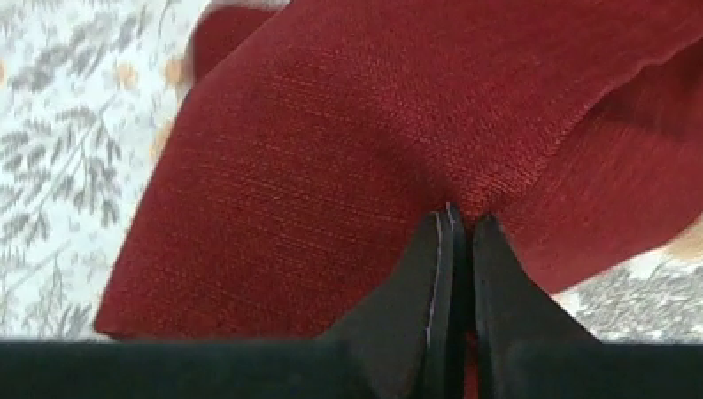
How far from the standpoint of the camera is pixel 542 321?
88mm

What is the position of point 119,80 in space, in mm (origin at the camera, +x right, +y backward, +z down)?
(-154, -543, -82)

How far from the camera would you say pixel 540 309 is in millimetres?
93

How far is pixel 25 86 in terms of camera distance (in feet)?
1.839

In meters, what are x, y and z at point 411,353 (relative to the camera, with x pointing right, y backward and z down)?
(0.007, -0.081, 0.016)

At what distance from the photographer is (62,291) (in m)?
0.528

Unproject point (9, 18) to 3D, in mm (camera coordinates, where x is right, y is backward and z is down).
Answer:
(-238, -573, -130)

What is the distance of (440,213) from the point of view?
14.2cm

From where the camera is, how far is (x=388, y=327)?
0.089 meters

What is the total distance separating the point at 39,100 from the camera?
55.6 centimetres

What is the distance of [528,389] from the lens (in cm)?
3.5

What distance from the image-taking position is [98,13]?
556 mm
